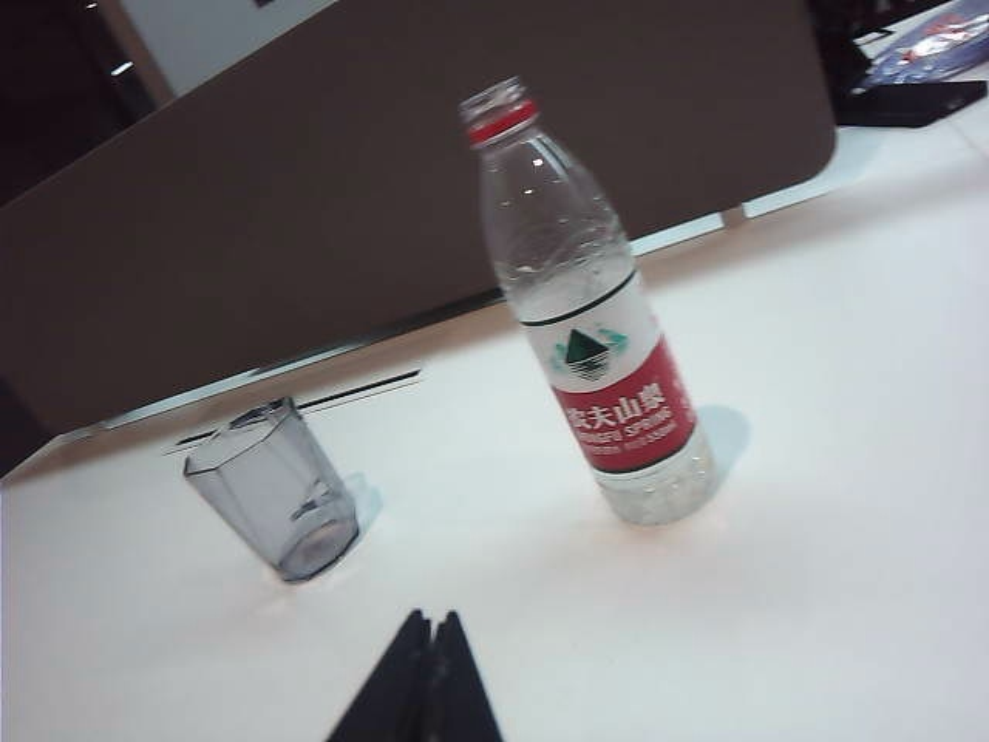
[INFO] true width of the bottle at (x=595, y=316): 6 centimeters.
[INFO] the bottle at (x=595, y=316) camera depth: 31 centimeters.
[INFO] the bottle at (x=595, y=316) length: 23 centimeters.
